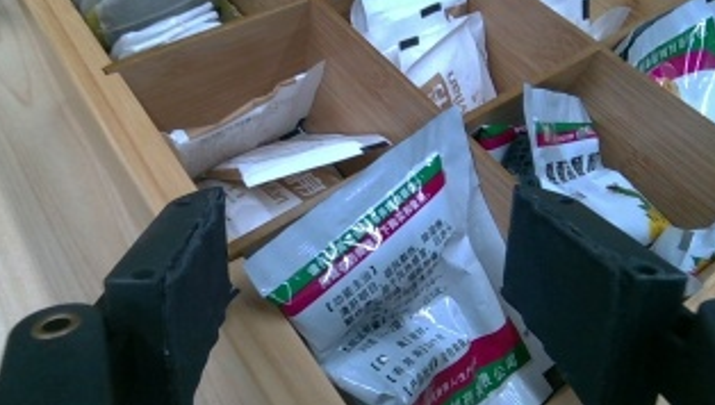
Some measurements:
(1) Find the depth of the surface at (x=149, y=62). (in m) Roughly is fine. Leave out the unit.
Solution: 0.14
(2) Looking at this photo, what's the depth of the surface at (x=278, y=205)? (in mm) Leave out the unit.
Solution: 159
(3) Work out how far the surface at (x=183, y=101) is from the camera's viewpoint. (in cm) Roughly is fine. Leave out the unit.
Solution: 16
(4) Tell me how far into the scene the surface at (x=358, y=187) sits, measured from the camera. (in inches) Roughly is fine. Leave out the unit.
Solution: 5
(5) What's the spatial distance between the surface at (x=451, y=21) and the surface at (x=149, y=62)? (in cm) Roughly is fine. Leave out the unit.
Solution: 11
